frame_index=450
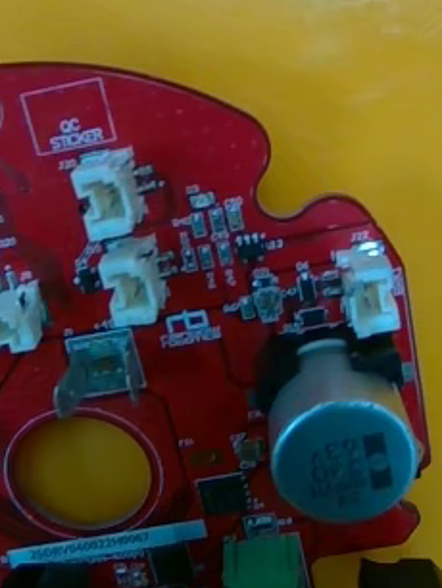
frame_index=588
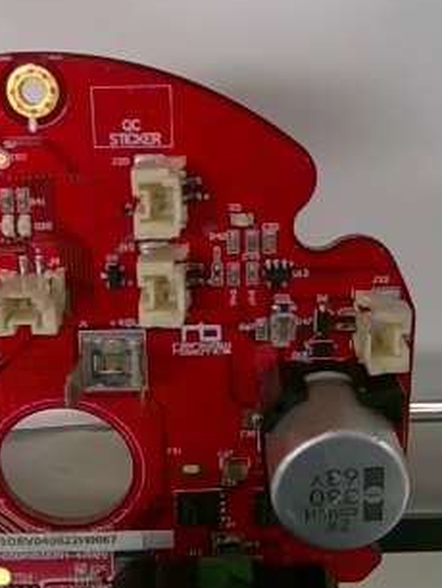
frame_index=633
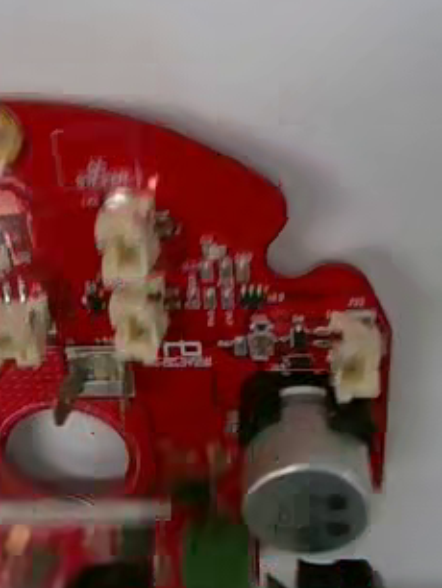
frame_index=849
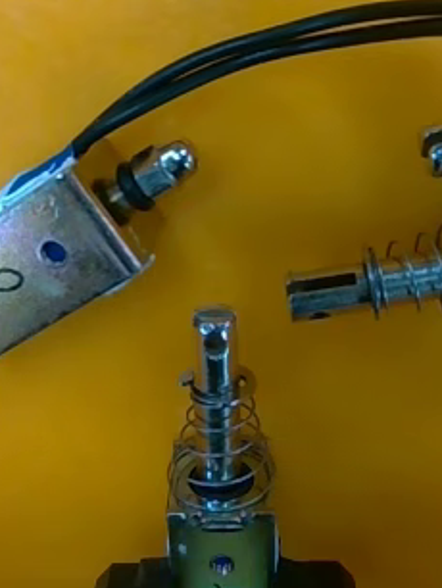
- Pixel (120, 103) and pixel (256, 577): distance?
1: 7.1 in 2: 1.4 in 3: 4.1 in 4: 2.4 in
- 4
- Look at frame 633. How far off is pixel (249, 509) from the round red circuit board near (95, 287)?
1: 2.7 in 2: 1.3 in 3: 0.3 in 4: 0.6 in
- 2
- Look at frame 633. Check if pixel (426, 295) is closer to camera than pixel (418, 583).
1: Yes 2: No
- 1
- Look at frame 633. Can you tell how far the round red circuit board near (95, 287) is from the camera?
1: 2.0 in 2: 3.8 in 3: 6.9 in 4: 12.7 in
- 2
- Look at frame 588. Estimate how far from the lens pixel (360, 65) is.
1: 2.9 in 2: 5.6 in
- 2
